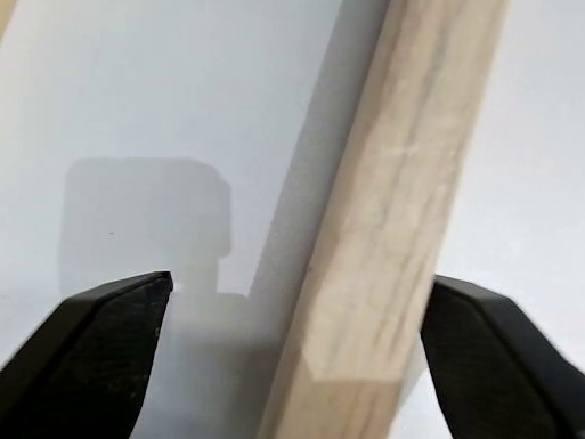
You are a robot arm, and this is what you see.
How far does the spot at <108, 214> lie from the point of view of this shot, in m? ~0.120 metres
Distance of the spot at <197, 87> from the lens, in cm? ~12.7 centimetres
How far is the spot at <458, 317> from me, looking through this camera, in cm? ~6.9 centimetres
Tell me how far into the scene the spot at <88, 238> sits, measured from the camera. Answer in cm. ~11.9 centimetres
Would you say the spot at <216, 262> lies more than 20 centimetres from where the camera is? No
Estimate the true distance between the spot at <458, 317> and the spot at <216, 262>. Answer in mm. ~75 millimetres
